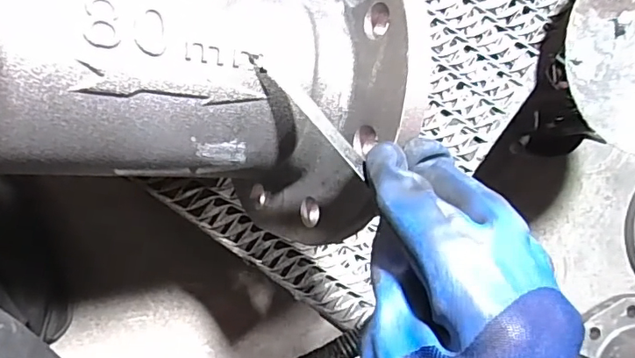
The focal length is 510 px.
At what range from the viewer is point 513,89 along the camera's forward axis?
0.443 metres

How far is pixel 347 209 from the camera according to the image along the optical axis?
27.7 cm

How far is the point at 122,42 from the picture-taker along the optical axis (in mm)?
202

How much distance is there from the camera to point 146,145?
9.03 inches

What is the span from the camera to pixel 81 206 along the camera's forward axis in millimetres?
559

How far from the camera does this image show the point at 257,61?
23.5cm

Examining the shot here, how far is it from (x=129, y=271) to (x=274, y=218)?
33.3 cm

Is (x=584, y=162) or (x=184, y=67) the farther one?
(x=584, y=162)

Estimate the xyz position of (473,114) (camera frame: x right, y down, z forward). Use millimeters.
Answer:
(134, -55, 441)

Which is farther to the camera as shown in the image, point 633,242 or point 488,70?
point 633,242

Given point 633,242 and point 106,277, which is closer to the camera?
point 106,277

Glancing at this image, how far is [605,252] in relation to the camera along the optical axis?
71.6 cm

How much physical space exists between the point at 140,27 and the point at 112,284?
1.481 feet

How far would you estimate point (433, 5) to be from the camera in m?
0.431

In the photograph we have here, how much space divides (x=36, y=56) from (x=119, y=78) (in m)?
0.030

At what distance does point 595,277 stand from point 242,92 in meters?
0.673

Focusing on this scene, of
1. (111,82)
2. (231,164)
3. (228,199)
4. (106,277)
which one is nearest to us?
(111,82)

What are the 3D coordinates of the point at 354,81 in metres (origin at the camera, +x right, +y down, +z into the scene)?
(0.019, -0.051, 0.267)

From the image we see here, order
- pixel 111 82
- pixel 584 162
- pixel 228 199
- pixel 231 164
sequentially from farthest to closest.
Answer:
pixel 584 162
pixel 228 199
pixel 231 164
pixel 111 82

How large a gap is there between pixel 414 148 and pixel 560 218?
0.540 meters

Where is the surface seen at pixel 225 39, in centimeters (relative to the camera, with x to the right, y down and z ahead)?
(-4.0, -6.2, 22.6)

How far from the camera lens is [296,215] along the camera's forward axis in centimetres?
31.2

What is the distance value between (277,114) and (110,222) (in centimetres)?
39.6
